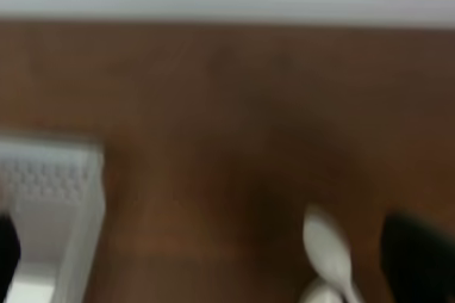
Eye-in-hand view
What's the sideways correction so the jaws line up with the white basket seen at [30, 178]? Left by 16.0 cm.
Is 20 cm more than the distance from the fingertips to the white spoon seen at [329, 255]? No.
Depth to the white basket seen at [30, 178], please. ~37.8 cm.
